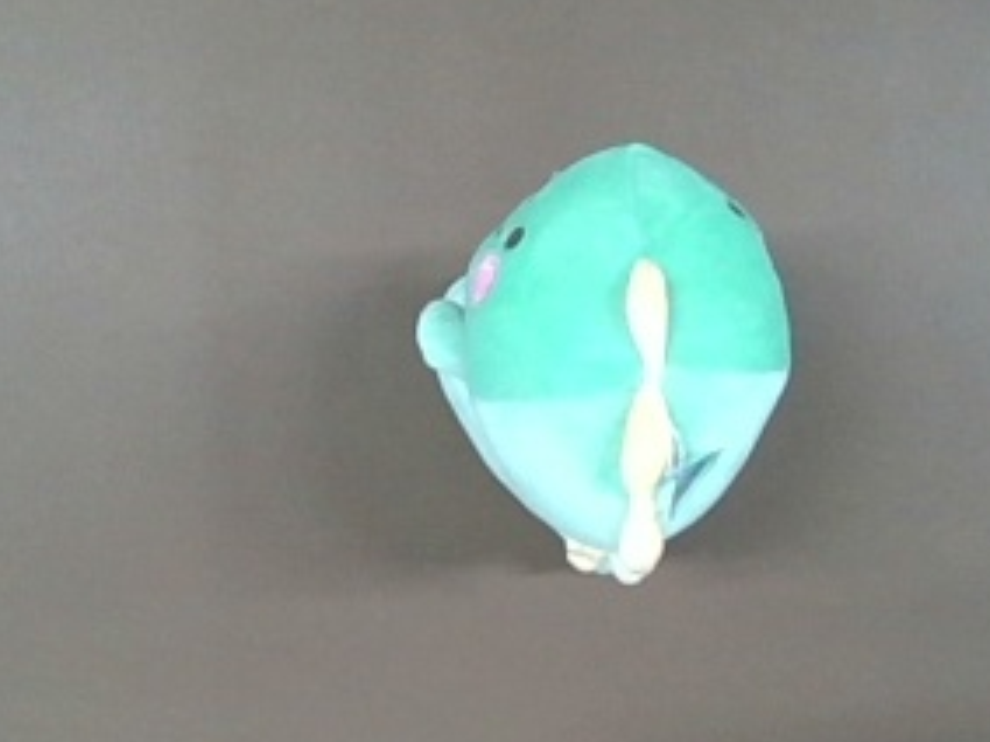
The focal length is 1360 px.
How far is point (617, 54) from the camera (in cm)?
56.3
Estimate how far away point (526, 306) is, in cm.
42.2
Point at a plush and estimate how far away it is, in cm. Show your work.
Location: (610, 348)
Endpoints: (497, 475), (751, 220)
Span in the image = sqrt((751 - 497)^2 + (475 - 220)^2) = 360 px
Physical span: about 11.8 cm
Distance = focal length * physical span / span in the image = 1360 * 11.8 / 360 = 44.6 cm
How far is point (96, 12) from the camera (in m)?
0.565
